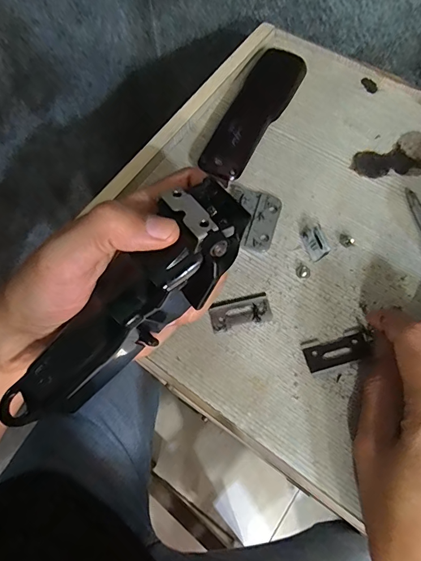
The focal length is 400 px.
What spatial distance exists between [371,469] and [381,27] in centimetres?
34.4

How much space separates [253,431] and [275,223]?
143 mm

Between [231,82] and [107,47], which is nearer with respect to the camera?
[231,82]

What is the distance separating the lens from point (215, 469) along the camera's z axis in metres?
1.024

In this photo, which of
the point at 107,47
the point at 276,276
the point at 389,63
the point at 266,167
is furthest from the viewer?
the point at 107,47

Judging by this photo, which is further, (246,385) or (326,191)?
(326,191)

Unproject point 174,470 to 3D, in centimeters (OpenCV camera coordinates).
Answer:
(-9.5, 49.2, 103.1)

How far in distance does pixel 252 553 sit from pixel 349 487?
0.417m

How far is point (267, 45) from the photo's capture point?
1.132 feet

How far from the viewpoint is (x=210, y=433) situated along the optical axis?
1.050m

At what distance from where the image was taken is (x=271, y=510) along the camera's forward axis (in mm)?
989

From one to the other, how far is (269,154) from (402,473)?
0.231 m

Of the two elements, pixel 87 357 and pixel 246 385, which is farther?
pixel 246 385

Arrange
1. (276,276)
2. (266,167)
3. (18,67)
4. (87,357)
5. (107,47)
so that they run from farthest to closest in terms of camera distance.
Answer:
(107,47), (18,67), (266,167), (276,276), (87,357)

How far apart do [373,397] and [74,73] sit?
1.670 feet

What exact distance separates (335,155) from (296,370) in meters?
0.170

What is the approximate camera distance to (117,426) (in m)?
0.575

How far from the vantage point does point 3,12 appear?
1.287ft

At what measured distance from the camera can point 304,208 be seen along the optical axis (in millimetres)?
292

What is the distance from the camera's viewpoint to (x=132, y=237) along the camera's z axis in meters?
0.182

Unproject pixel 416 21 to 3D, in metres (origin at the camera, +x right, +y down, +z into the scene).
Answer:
(0.164, -0.207, 0.317)

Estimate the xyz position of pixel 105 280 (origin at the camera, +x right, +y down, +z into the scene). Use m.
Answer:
(-0.056, 0.000, 0.214)

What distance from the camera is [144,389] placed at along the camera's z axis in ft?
2.123
